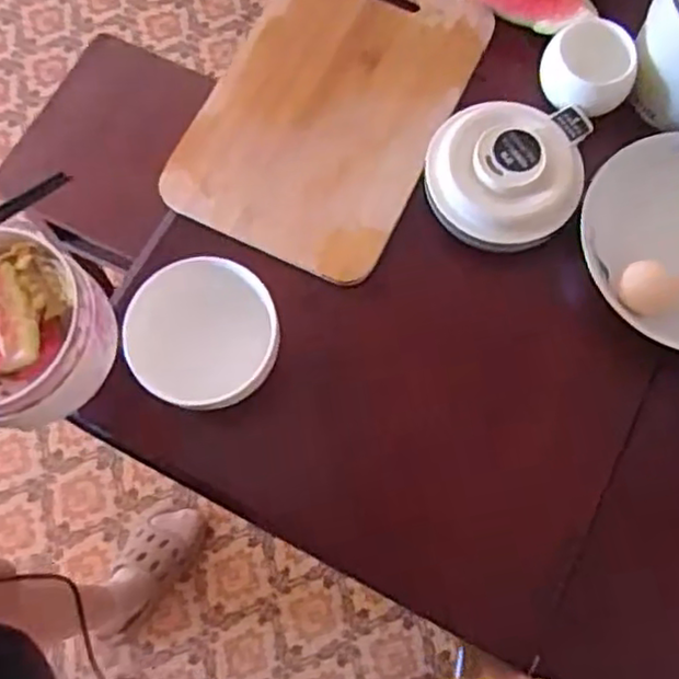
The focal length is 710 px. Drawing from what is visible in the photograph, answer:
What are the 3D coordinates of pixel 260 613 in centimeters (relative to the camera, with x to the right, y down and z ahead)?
(-13.8, 48.2, 128.9)

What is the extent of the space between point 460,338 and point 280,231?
6.78 inches

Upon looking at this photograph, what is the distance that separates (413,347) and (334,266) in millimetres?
93

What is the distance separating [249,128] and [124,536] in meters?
0.946

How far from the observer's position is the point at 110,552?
131.6cm

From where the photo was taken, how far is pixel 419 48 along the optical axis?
0.639 meters

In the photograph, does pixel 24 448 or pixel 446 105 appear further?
pixel 24 448

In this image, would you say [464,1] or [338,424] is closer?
[338,424]

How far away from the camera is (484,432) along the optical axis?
0.567 m

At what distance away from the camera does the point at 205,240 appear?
0.599 metres

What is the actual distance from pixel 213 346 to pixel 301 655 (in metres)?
0.886

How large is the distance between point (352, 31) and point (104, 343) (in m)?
0.379

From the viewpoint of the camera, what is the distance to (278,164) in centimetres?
60.2

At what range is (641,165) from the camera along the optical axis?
57.6cm

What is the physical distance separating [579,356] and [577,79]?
0.232m

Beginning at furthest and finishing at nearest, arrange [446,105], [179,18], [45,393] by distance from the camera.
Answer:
[179,18]
[446,105]
[45,393]

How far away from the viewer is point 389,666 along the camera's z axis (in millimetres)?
1256

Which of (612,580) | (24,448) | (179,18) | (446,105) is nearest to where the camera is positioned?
(612,580)

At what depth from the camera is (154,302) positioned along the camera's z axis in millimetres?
548

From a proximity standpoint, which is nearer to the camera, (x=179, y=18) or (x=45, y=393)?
(x=45, y=393)

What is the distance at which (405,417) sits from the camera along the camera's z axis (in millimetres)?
576

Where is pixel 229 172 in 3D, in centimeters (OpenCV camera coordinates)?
(-9.2, -14.1, 60.1)

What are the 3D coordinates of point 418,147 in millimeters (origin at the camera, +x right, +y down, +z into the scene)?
(68, -164, 598)
